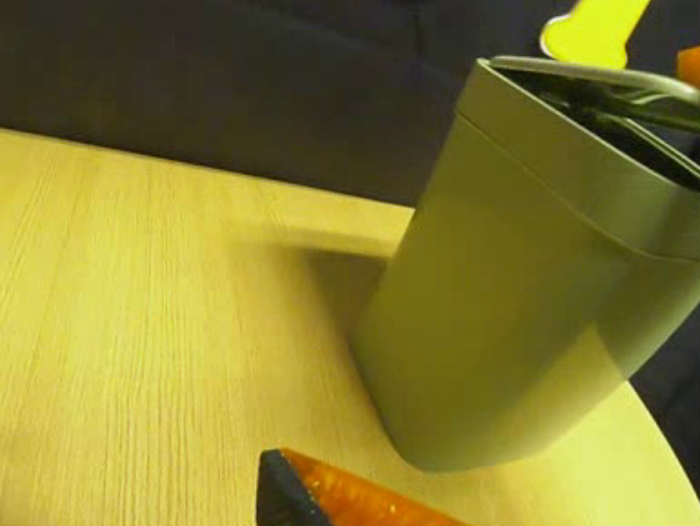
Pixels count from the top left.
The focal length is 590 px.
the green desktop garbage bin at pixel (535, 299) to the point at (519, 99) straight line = 13.4 centimeters
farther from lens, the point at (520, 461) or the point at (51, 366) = the point at (520, 461)
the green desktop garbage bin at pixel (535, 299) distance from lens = 34.2 centimeters
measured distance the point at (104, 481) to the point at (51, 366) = 11.1 centimeters
